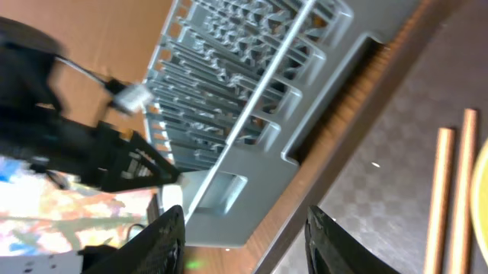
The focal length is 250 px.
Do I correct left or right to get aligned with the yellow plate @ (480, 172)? Right
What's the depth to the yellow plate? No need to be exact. ~15 cm
